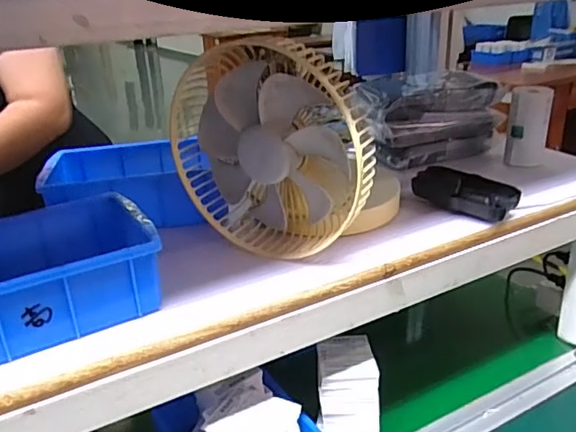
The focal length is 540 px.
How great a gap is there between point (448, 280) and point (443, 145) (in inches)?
9.64

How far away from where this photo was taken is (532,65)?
2.605m

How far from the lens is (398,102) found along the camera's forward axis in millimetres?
669

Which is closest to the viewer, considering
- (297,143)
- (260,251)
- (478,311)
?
(297,143)

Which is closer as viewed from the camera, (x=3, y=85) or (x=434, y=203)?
(x=434, y=203)

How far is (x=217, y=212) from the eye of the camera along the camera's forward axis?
0.540 m

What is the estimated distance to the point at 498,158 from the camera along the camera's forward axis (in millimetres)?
732

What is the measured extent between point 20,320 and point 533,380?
59.5 centimetres

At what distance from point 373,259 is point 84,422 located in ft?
0.913

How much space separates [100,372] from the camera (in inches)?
15.11

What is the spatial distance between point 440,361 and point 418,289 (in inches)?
22.23

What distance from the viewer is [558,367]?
691 millimetres

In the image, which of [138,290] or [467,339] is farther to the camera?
[467,339]

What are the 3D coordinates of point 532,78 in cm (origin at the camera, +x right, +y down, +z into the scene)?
(117.1, -65.6, 258.1)

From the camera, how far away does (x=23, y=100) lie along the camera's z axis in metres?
0.804

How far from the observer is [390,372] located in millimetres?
1074

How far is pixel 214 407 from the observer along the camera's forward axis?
491mm

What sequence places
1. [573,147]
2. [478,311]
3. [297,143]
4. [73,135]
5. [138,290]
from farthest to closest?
1. [573,147]
2. [73,135]
3. [478,311]
4. [297,143]
5. [138,290]

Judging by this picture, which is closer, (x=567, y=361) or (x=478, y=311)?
(x=567, y=361)

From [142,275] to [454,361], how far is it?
0.752 m

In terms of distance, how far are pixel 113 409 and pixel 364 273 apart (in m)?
0.233

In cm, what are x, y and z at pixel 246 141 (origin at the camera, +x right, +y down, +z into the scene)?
(-3.7, -6.6, 47.9)

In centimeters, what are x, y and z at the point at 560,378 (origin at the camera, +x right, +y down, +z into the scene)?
(34.1, 20.4, 67.6)
